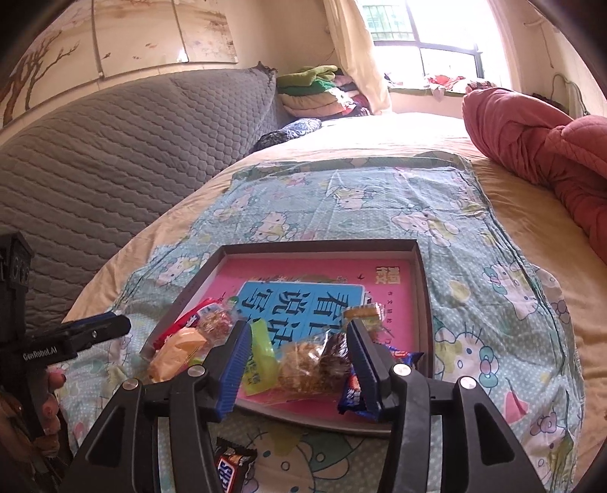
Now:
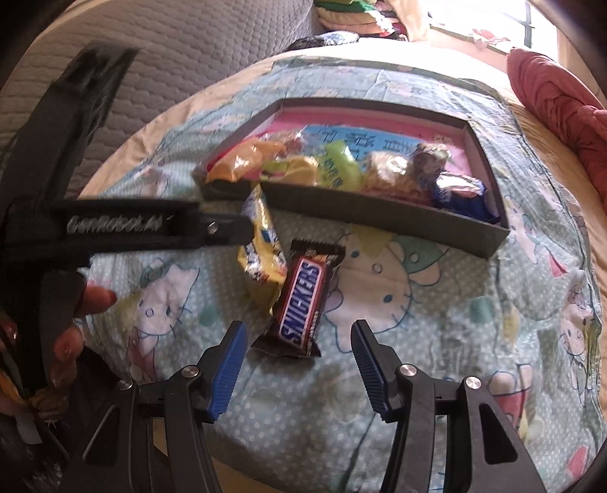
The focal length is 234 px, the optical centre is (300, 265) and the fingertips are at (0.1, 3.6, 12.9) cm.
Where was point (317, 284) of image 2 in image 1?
[230, 481]
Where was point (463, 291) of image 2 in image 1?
[368, 483]
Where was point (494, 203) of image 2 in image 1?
[427, 370]
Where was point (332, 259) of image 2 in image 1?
[244, 460]
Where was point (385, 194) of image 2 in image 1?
[294, 399]
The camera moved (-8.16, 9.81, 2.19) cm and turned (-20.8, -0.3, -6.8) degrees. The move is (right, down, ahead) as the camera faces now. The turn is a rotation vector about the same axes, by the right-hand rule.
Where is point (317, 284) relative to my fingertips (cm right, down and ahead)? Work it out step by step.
In image 1: (230, 481)
Lens distortion: too large to triangulate
Depth by eye: about 14.8 cm
Right of the camera = (x - centre x) * depth / focal length = (317 - 300) * 14.8 / 234 = 1.1 cm
Down from the camera = (y - centre y) * depth / focal length = (284 - 265) * 14.8 / 234 = 1.2 cm
From the fingertips = (right, down, depth) - fingertips = (1.1, 1.2, 14.8) - (0.1, 3.6, 12.9) = (1.0, -2.4, 1.9) cm
Between the fingers? no
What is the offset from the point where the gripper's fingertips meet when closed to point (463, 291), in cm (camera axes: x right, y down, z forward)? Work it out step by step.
In image 1: (368, 483)
Lens distortion: too large to triangulate
Depth by eye: about 13.7 cm
Right of the camera: about 11.6 cm
Down from the camera: about 1.8 cm
From the fingertips = (right, down, depth) - fingertips = (11.6, 1.8, 13.7) - (0.1, 3.6, 12.9) = (11.5, -1.8, 0.8) cm
Between the fingers? no
